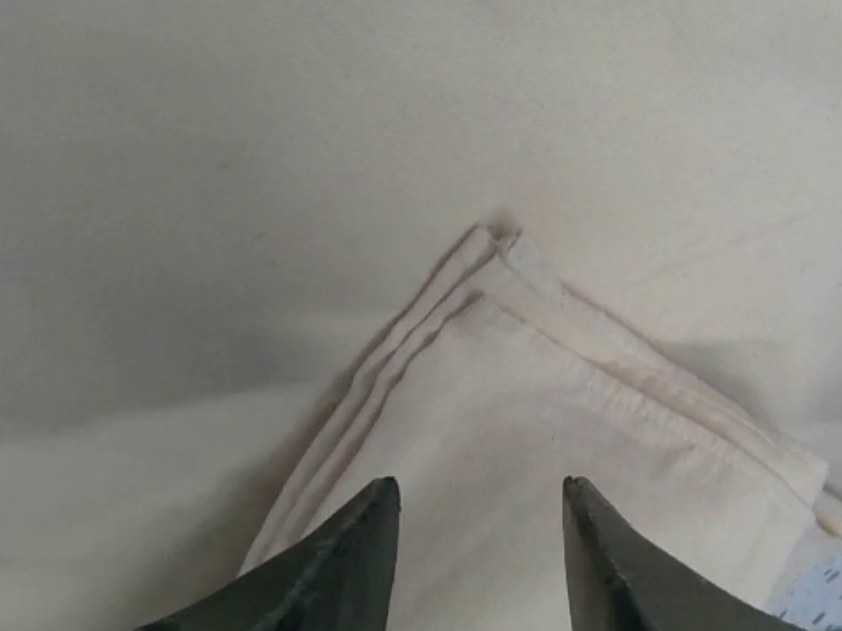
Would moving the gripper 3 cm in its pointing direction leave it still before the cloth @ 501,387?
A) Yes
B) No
A) Yes
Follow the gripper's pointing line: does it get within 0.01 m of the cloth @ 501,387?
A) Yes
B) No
B) No
